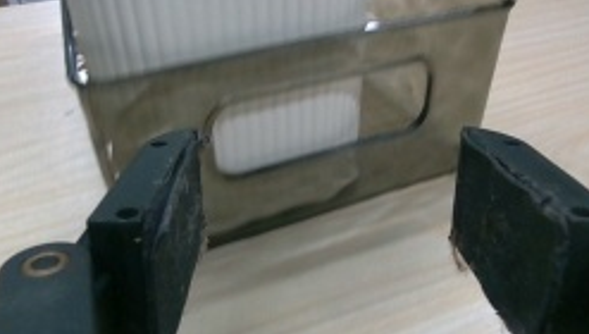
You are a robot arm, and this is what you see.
The box seen at [308, 139] lies at roughly 0.190 m from the camera.
The distance from the camera to the point at [361, 299] comes out to 0.183 m.
The picture puts the point at [552, 46] at a depth of 0.355 m.
The direct distance between the point at [275, 158] and the box seen at [308, 139] works out to 0.014 m.
